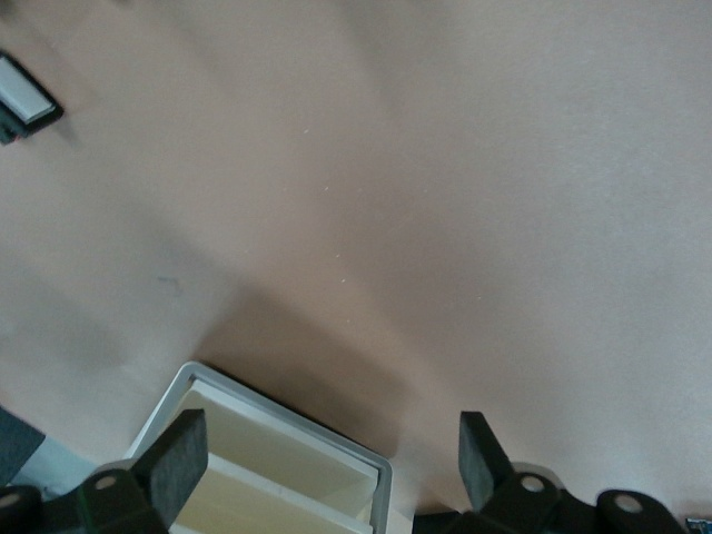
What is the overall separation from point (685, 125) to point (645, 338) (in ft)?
0.556

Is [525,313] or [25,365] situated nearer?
[525,313]

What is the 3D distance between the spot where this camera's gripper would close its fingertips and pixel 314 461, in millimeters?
393

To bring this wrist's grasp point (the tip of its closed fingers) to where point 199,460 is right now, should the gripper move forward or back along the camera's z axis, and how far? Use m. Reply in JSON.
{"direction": "back", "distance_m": 0.020}

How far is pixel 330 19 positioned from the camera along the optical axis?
0.237m

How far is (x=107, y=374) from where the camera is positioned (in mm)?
545

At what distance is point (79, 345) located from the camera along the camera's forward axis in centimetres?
51.6

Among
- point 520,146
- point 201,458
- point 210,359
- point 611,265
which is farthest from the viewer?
point 210,359

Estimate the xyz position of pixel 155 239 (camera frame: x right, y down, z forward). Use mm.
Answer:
(-179, -28, 375)

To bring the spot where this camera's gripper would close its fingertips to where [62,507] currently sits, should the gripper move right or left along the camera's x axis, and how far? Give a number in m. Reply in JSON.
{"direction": "left", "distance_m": 0.060}

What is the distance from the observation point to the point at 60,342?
519 mm

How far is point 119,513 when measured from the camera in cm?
9.0

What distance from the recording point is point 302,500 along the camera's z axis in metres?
0.451

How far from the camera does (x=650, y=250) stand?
0.284 meters

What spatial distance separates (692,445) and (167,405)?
1.645ft

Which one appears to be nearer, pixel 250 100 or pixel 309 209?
pixel 250 100

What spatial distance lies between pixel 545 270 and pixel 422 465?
325 millimetres

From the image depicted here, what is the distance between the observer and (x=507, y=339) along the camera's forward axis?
0.361 metres

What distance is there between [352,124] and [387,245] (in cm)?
9.5

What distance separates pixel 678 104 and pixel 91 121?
37.5cm

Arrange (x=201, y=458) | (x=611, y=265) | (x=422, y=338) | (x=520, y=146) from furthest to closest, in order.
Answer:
(x=422, y=338) > (x=611, y=265) > (x=520, y=146) > (x=201, y=458)

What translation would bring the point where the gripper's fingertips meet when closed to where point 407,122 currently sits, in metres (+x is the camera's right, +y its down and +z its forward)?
(0.040, -0.154, 0.100)

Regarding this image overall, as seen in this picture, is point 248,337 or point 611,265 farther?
point 248,337

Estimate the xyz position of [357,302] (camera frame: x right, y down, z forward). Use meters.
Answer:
(-0.002, 0.026, 0.371)

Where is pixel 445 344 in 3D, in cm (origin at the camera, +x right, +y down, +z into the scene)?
(7.6, 6.4, 38.1)

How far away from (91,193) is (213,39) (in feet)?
0.599

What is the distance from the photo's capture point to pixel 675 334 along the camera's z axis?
32.2 cm
